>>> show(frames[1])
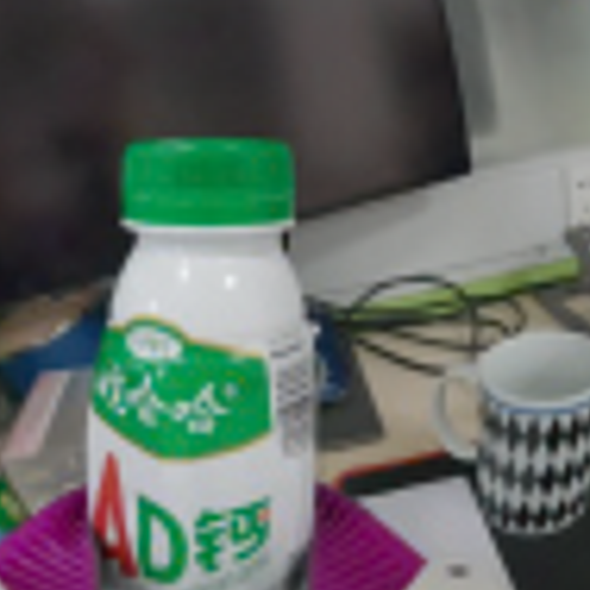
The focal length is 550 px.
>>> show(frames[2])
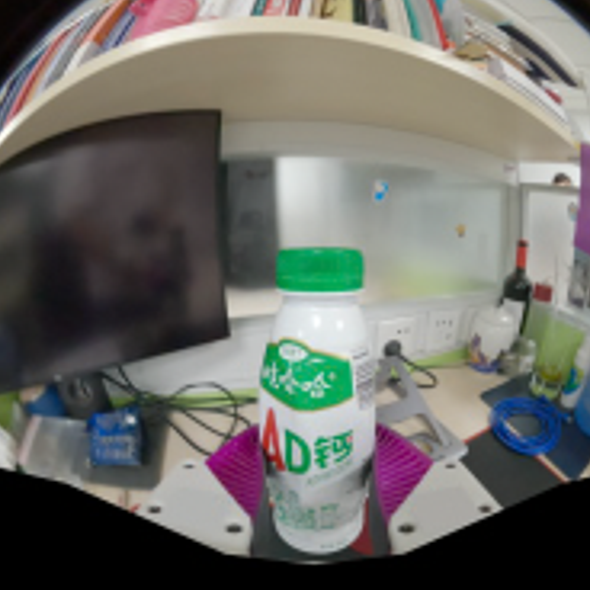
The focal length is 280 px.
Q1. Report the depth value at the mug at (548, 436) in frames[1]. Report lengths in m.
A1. Roughly 0.291 meters from the viewpoint.

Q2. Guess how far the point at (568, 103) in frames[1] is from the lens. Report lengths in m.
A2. I'd estimate 0.574 meters.

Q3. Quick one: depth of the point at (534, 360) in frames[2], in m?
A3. Close to 0.460 meters.

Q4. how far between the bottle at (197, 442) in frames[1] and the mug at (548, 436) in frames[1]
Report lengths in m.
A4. Approximately 0.266 meters.

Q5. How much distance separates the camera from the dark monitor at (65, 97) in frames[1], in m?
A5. Depth: 0.388 meters.

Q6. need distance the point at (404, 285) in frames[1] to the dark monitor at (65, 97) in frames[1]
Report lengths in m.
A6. It comes to 0.413 meters.

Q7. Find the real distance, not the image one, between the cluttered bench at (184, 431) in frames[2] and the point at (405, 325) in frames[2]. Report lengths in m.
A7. My estimate is 0.489 meters.

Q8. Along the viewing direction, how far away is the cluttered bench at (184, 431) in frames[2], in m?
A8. It's about 0.437 meters away.

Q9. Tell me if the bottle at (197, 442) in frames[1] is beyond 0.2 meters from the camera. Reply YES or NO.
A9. NO.

